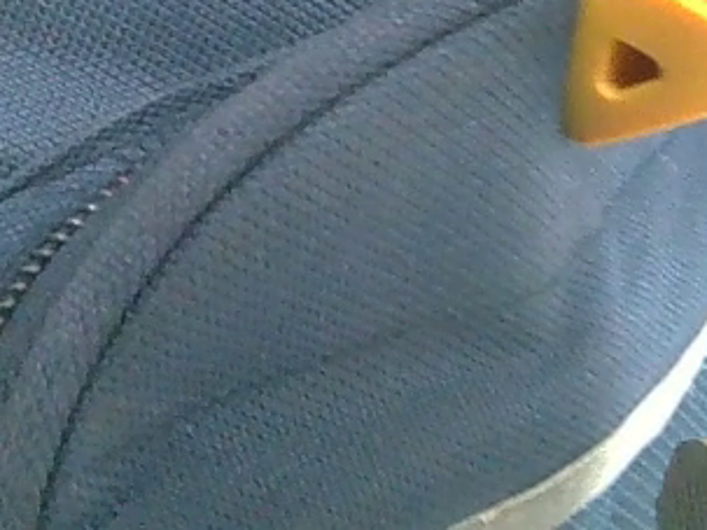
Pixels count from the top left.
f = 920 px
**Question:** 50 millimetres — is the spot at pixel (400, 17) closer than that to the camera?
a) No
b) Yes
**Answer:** a

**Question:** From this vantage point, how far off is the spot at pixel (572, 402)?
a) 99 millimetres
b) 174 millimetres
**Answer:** a

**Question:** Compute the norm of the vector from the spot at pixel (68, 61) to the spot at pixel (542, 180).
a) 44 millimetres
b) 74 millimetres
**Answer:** a

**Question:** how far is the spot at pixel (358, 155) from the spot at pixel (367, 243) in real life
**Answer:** 8 millimetres

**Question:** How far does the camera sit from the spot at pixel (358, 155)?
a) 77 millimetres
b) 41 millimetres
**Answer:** a

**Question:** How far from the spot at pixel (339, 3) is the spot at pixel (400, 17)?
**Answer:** 12 millimetres

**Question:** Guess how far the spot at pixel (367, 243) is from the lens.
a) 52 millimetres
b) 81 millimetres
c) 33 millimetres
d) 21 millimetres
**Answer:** b

